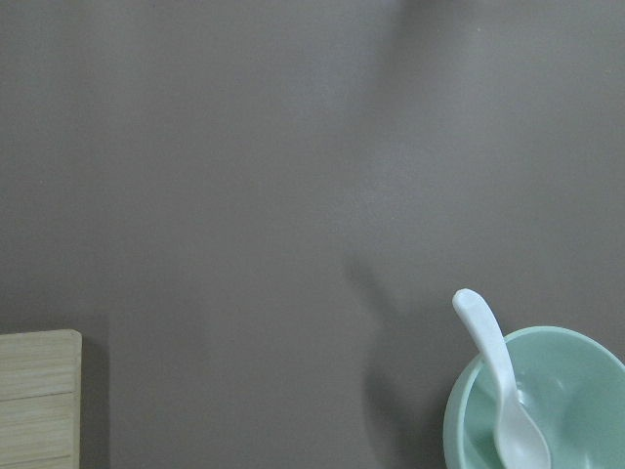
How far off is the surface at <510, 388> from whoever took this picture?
Its depth is about 257 mm.
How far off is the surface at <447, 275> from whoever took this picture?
Its depth is about 332 mm.
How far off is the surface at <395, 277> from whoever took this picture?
Its depth is about 321 mm.
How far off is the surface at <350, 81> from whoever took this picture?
Its depth is about 370 mm.
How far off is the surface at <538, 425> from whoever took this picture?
Its depth is about 296 mm.
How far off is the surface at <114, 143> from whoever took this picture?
Its depth is about 306 mm.
